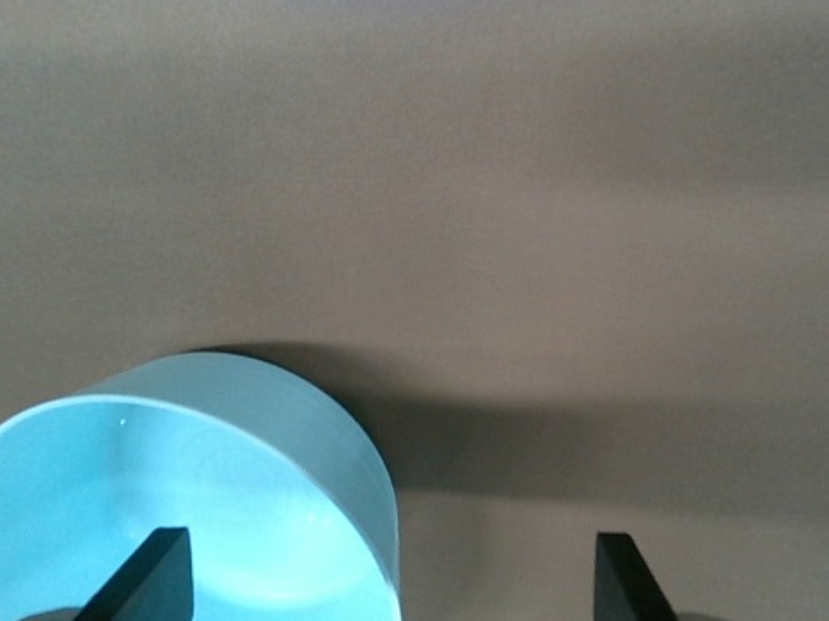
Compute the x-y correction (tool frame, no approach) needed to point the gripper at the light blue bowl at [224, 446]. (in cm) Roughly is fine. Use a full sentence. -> The alignment correction needed for the light blue bowl in the end effector's frame is 6 centimeters left and 1 centimeter up.
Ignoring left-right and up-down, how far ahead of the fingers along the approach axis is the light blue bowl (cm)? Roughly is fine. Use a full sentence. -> The forward offset of the light blue bowl from the gripper's fingertips along the approach axis is 5 centimeters.
